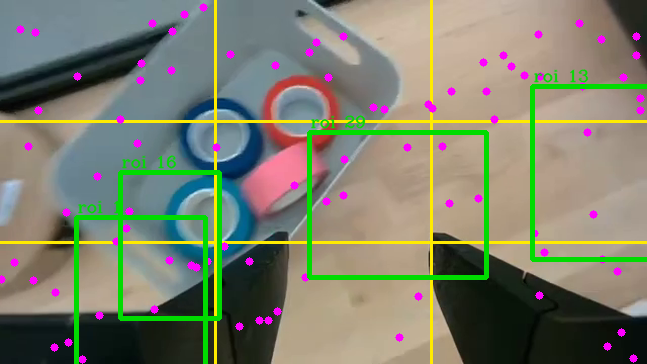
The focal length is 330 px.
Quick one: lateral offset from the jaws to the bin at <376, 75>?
right by 23mm
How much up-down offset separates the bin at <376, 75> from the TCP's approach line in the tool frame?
up by 50mm
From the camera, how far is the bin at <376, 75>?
219mm
